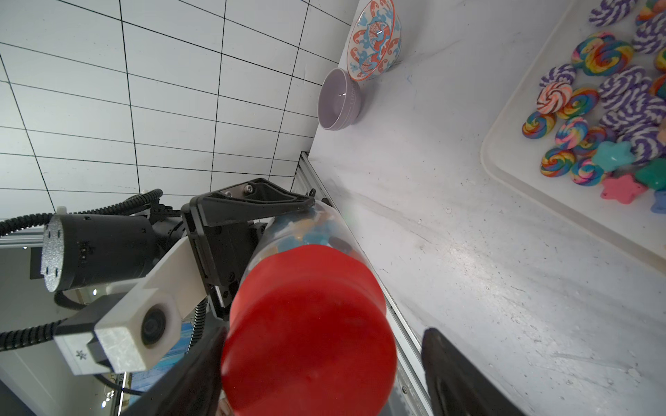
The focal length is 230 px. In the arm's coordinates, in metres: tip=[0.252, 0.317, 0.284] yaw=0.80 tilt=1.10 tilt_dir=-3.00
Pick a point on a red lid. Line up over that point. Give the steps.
Red lid: pixel (309, 325)
Going straight down, the gripper lands at: (325, 340)
Error right in the image ≈ 0.016 m, after correcting for the viewing angle (in raw pixels, the point is left of the landing spot)
Error up in the image ≈ 0.014 m
Image right, in the arm's axes = (cos(yaw), sin(yaw)) = (cos(0.80), sin(0.80)) = (0.697, 0.717)
Image up, in the arm's axes = (-sin(yaw), cos(yaw)) = (-0.717, 0.697)
Move = error right · image right + error up · image up = 0.016 · (0.697, 0.717) + 0.014 · (-0.717, 0.697) = (0.001, 0.021) m
New position = tip + move = (0.252, 0.317) + (0.001, 0.021) = (0.253, 0.338) m
Length of the move = √(0.001² + 0.021²) = 0.021 m
Lined up before moving (within 0.02 m)? 0.021 ≥ 0.02, so no
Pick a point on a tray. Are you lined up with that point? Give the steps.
Tray: pixel (491, 158)
Going straight down, the gripper lands at: (325, 340)
Error right in the image ≈ -0.036 m, after correcting for the viewing angle (in raw pixels, the point is right of the landing spot)
Error up in the image ≈ 0.129 m
Image right, in the arm's axes = (cos(yaw), sin(yaw)) = (cos(0.80), sin(0.80)) = (0.697, 0.717)
Image up, in the arm's axes = (-sin(yaw), cos(yaw)) = (-0.717, 0.697)
Move = error right · image right + error up · image up = -0.036 · (0.697, 0.717) + 0.129 · (-0.717, 0.697) = (-0.118, 0.064) m
New position = tip + move = (0.252, 0.317) + (-0.118, 0.064) = (0.134, 0.381) m
Length of the move = √((-0.118)² + 0.064²) = 0.134 m
Lined up (within 0.02 m)? 0.134 ≥ 0.02, so no
